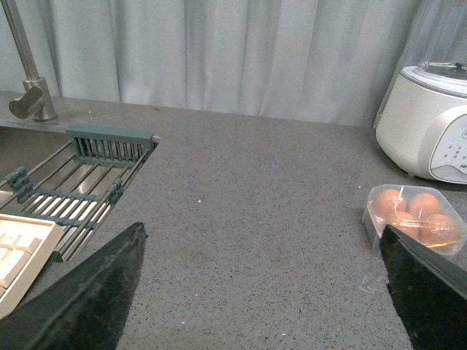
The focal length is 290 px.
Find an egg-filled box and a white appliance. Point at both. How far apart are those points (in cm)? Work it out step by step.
Egg-filled box: pixel (417, 211), depth ~ 37.9 cm
White appliance: pixel (422, 125), depth ~ 49.4 cm
Difference in the image plane ~ 15.6 cm
Depth difference = 49.4 - 37.9 = 11.5 cm
Total distance = sqrt(difference in the image plane**2 + depth difference**2) = sqrt(15.6**2 + 11.5**2) = 19.4 cm
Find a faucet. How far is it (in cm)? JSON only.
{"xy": [34, 103], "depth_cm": 62.0}
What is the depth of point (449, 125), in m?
0.457
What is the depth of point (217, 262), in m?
0.351
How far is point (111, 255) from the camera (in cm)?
8.0
